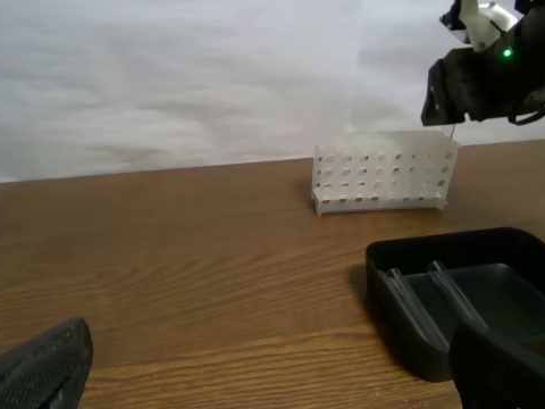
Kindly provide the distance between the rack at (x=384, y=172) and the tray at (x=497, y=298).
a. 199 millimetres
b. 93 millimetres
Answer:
a
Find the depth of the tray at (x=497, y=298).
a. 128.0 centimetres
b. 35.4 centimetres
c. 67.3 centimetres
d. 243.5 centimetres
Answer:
b
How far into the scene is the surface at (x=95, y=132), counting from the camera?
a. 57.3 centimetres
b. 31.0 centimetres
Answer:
a
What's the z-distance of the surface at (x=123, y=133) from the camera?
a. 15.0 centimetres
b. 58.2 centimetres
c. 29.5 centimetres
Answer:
b
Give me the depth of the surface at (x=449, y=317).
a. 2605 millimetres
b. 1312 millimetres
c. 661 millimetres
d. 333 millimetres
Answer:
d
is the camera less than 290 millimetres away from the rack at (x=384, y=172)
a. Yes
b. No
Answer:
b
